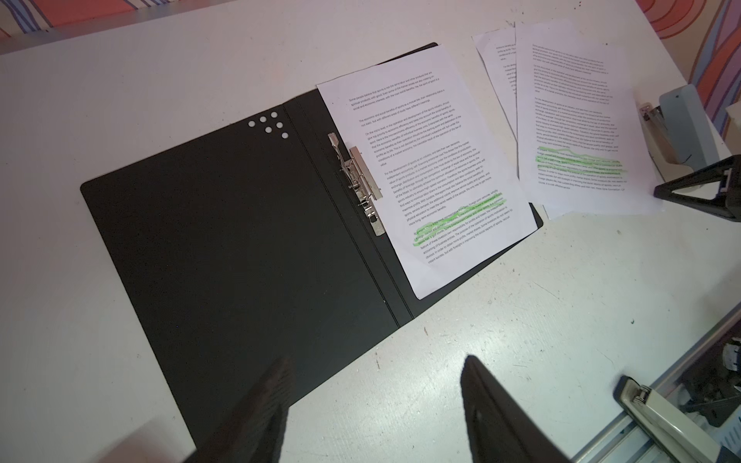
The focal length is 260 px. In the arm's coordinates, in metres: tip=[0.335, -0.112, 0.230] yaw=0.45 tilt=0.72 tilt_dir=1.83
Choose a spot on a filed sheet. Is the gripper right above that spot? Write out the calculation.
Filed sheet: pixel (433, 172)
Spot straight below the gripper: (339, 320)
Offset right in the image ~ 0.126 m
Offset up in the image ~ 0.182 m
Image right, in the arm's axes = (cos(yaw), sin(yaw)) = (cos(0.45), sin(0.45)) = (0.900, 0.435)
Image up, in the arm's axes = (-sin(yaw), cos(yaw)) = (-0.435, 0.900)
Move = offset right * image right + offset up * image up = 0.126 * (0.900, 0.435) + 0.182 * (-0.435, 0.900) = (0.034, 0.219) m
Goal = tip + move = (0.335, -0.112) + (0.034, 0.219) = (0.369, 0.107) m
Distance to move = sqrt(0.034**2 + 0.219**2) = 0.222 m
Lined up (within 0.02 m)? 0.222 >= 0.02, so no
